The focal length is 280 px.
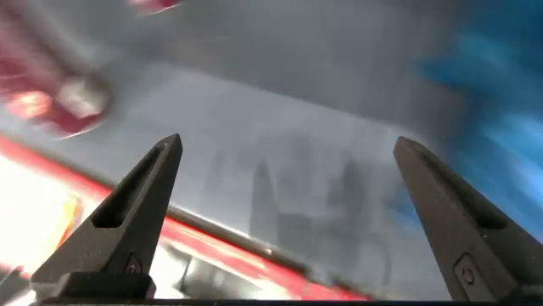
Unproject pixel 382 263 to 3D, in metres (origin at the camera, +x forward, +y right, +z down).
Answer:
(0.203, 0.082, 0.082)

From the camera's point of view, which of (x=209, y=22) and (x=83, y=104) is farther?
(x=209, y=22)

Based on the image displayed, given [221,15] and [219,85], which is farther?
[221,15]

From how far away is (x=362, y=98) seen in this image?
27.3cm

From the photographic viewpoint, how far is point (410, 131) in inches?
9.93

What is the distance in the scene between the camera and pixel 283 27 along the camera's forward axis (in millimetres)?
325

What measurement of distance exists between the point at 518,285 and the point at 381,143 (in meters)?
0.197

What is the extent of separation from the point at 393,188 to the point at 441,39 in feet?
0.595

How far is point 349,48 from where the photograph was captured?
303 millimetres

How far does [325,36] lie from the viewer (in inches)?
12.34

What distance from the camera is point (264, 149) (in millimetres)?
258

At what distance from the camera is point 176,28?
13.56 inches

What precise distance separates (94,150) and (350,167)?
0.250 meters

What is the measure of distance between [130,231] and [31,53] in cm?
20.2

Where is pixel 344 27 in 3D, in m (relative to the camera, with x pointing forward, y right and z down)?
(0.316, 0.085, -0.143)

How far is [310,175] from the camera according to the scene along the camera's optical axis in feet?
0.794

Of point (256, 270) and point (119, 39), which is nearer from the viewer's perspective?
point (256, 270)
